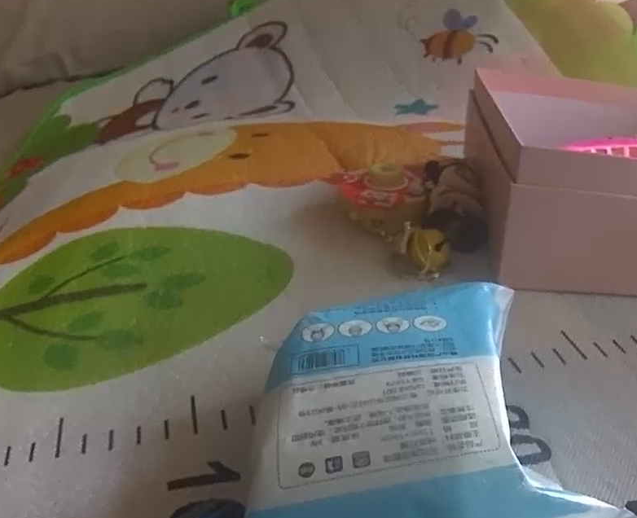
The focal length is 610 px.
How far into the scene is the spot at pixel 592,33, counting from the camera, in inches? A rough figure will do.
22 inches or so.
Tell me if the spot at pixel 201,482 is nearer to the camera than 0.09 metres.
no
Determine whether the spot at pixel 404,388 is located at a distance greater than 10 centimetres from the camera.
yes
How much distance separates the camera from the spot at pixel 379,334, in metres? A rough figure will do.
0.17 metres, roughly.
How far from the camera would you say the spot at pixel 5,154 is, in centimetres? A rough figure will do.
79 centimetres or so.
